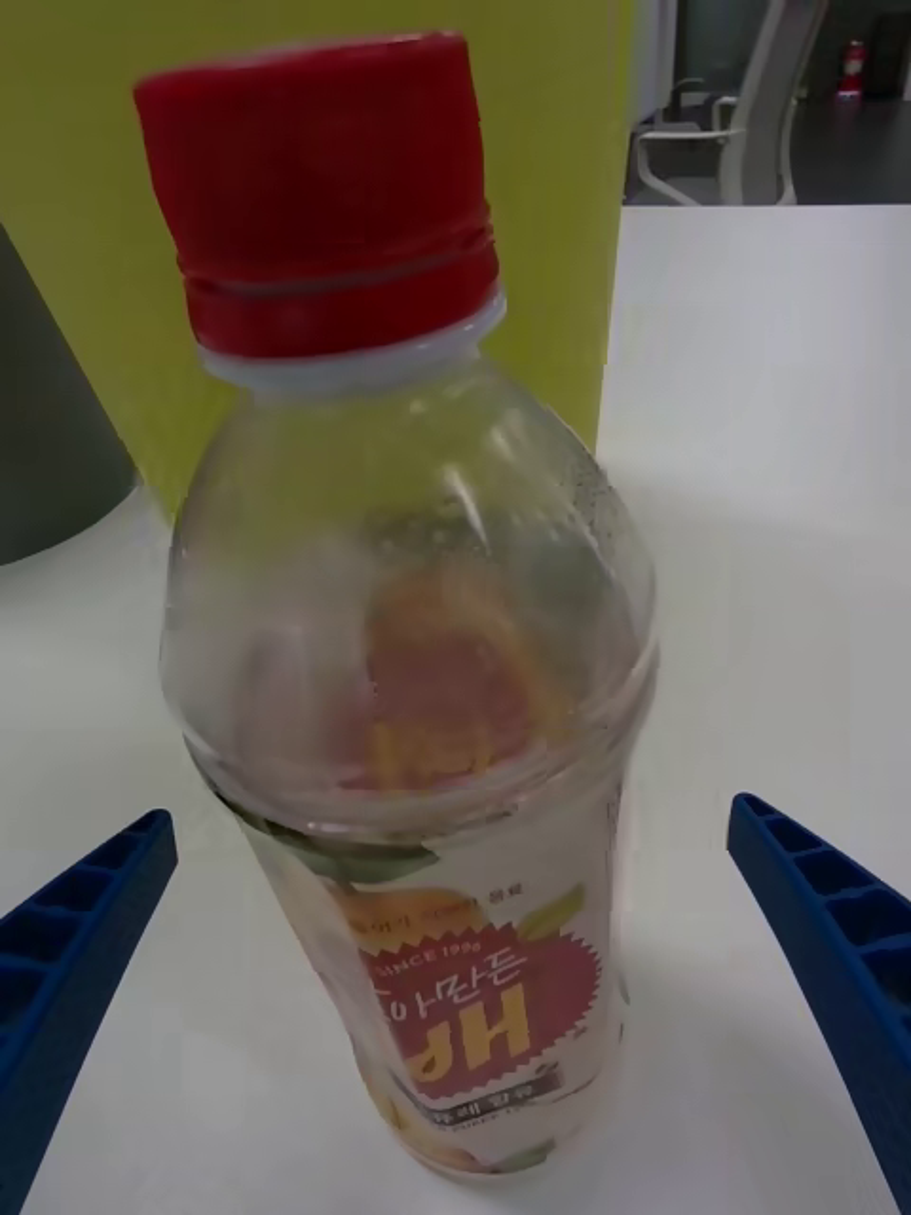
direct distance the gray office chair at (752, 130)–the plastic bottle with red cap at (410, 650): 215.4 centimetres
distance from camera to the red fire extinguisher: 351.1 centimetres
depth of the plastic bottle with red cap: 7.6 centimetres
